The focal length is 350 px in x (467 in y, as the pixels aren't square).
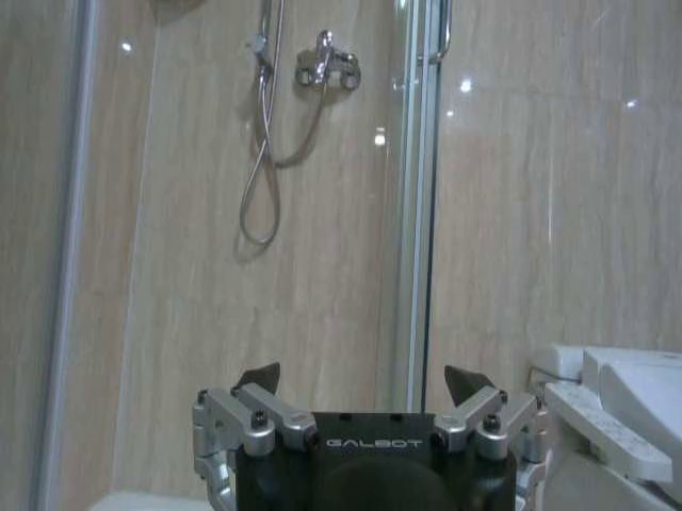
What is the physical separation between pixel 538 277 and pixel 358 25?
2.703ft

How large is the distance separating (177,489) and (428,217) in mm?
902

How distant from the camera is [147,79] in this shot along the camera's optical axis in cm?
105.7

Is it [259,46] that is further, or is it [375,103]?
[375,103]

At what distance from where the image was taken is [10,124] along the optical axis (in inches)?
25.92

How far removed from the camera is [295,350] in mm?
1021

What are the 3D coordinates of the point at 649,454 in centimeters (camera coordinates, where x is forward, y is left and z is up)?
(57.9, -50.1, -24.5)

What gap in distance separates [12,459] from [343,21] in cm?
118.2

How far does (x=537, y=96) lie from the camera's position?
1.11 m

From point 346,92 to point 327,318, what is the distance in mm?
538

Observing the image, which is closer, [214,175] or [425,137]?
[425,137]

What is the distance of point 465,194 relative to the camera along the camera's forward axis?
1084 mm

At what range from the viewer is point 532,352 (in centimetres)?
104.2

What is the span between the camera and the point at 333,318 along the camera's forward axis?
1.03 metres

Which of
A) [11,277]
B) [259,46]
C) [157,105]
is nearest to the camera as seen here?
[11,277]

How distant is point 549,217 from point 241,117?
0.99 meters

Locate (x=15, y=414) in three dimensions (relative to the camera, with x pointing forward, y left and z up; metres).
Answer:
(0.703, 0.677, -0.239)

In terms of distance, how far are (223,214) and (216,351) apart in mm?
308

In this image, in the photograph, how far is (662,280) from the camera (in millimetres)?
1065

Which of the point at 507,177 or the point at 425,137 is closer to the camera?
the point at 425,137

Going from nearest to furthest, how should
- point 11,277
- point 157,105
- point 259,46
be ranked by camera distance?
1. point 11,277
2. point 259,46
3. point 157,105

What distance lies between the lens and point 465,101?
1.11 metres

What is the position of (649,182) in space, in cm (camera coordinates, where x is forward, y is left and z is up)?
(109.3, -94.8, 17.9)
